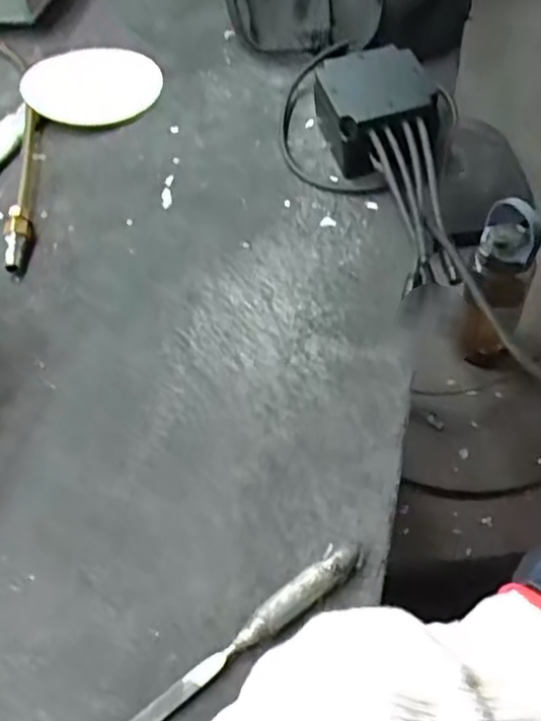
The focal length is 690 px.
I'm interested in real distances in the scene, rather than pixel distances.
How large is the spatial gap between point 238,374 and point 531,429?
3.473ft

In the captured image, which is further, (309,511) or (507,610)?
(309,511)

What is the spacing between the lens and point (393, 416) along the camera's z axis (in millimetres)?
405

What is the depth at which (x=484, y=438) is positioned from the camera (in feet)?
4.424

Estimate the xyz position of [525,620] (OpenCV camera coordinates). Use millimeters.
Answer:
(95, 97, 250)

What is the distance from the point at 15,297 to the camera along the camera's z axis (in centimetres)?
49.3

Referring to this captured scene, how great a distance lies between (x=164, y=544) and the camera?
372 mm

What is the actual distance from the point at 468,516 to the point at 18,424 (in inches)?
38.04

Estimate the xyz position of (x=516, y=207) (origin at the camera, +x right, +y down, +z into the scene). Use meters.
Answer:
(0.451, -0.280, 1.274)

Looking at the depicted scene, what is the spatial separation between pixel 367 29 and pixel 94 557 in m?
0.564

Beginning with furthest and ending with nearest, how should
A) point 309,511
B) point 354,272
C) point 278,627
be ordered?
point 354,272
point 309,511
point 278,627

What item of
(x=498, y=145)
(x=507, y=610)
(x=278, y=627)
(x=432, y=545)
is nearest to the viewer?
(x=507, y=610)

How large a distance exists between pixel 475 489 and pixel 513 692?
3.473ft

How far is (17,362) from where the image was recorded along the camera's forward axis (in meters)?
0.457

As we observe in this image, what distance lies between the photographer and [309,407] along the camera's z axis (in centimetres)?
41.5

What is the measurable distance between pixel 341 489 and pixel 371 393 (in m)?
0.066

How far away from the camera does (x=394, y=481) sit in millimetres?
381

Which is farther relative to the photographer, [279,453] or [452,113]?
[452,113]

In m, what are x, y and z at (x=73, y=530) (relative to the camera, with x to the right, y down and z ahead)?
(-0.109, 0.094, 0.381)

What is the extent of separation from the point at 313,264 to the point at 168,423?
0.155 metres

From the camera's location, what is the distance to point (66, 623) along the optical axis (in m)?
0.352

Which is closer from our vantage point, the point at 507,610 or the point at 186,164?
the point at 507,610

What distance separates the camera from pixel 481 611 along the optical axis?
0.872 feet
